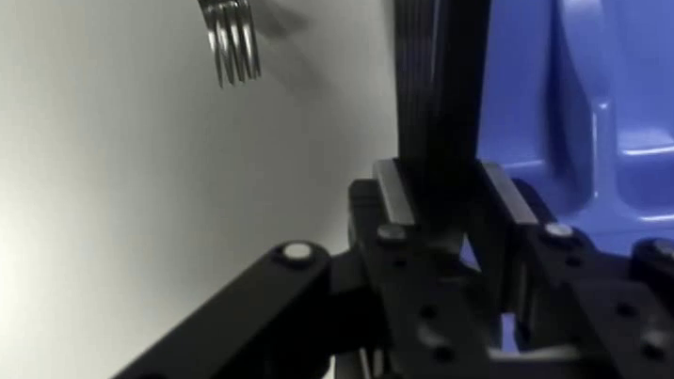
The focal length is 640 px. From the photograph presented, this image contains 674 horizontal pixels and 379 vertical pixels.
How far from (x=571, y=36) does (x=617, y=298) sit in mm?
228

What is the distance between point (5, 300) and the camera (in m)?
0.45

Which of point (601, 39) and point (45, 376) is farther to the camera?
point (45, 376)

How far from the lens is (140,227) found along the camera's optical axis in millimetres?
407

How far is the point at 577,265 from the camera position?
0.12m

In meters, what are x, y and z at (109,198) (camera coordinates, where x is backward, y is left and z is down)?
(-0.399, 0.142, 0.006)

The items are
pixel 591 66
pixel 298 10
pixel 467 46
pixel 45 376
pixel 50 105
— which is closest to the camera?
pixel 467 46

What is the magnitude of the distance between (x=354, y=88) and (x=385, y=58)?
0.02m

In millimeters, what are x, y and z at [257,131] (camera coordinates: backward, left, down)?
(-364, 45, -34)

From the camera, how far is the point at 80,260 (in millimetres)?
427

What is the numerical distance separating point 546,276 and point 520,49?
0.23 m

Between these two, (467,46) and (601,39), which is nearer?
(467,46)

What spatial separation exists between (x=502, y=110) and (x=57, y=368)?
1.205ft

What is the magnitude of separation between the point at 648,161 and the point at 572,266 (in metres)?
0.25

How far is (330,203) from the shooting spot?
1.255 ft

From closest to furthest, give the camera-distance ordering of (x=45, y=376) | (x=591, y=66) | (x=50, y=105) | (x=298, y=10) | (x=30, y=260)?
1. (x=591, y=66)
2. (x=298, y=10)
3. (x=50, y=105)
4. (x=30, y=260)
5. (x=45, y=376)

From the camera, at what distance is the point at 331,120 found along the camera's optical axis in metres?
0.35

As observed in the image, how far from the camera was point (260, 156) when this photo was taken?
372 millimetres

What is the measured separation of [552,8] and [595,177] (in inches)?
3.28

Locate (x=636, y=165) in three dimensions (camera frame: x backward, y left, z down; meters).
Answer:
(-0.335, -0.153, -0.013)

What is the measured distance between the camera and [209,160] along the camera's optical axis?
377 mm

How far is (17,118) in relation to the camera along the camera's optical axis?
0.38m

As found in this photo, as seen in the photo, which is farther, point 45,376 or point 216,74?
point 45,376
